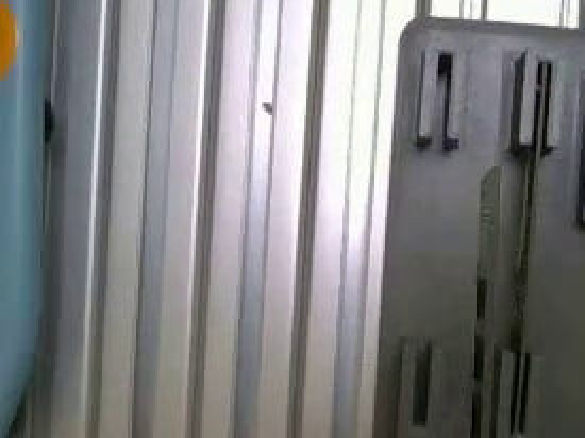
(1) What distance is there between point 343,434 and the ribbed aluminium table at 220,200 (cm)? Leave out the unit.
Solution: 10.5
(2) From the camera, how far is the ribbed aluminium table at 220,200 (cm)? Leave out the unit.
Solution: 33.9
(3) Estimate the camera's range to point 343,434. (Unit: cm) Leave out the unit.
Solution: 32.8
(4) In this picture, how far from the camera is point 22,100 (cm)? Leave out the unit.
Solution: 30.6
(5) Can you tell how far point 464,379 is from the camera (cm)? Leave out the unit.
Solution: 31.6
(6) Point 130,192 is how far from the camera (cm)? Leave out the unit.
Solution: 34.3
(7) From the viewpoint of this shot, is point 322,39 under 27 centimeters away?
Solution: no
